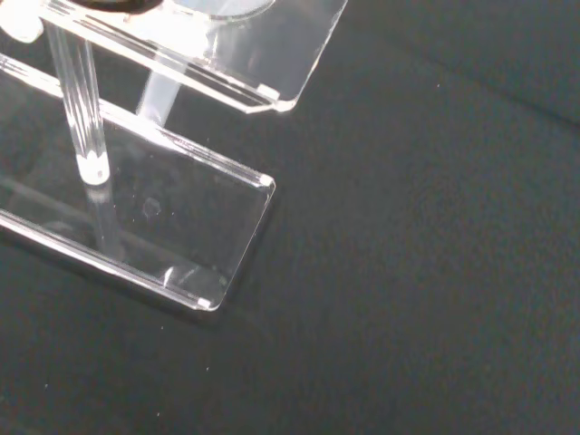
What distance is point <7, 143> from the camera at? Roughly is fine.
Depth: 13in.
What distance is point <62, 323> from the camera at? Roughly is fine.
Depth: 12in.
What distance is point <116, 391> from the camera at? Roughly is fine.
Depth: 11in.
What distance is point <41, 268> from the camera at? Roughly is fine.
Depth: 12in.
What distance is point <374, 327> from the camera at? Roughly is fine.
Depth: 13in.
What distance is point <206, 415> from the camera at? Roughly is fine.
Depth: 12in.
